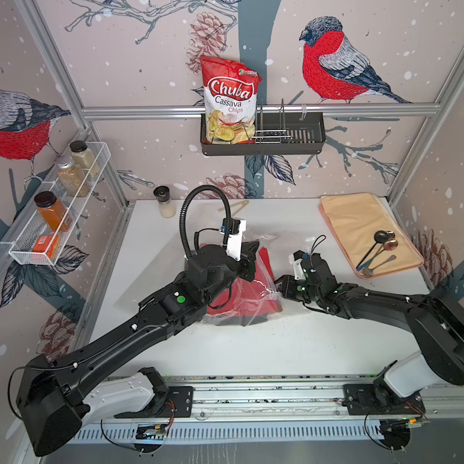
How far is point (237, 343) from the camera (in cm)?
84.8
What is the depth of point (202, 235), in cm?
61.8
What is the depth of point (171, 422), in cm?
71.9
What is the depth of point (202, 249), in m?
0.539
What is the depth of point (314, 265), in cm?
70.2
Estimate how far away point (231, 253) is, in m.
0.631
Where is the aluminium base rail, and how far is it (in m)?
(275, 409), 0.735 m
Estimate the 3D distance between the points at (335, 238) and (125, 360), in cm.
85.4
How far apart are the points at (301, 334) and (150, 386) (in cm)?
45.5
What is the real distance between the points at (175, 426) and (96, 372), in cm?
41.4
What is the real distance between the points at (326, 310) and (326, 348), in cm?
22.9
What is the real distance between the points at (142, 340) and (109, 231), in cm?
83.3
